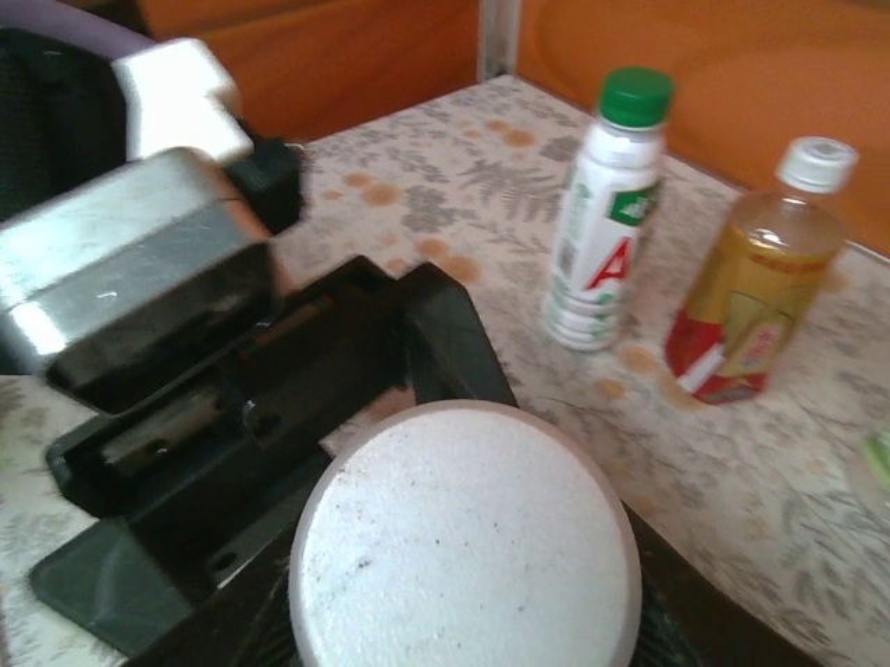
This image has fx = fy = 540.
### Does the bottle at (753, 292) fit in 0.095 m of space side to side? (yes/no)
Yes

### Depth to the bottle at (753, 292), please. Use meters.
0.317 m

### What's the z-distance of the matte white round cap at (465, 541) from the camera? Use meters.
0.064 m

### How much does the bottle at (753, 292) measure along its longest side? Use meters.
0.183 m

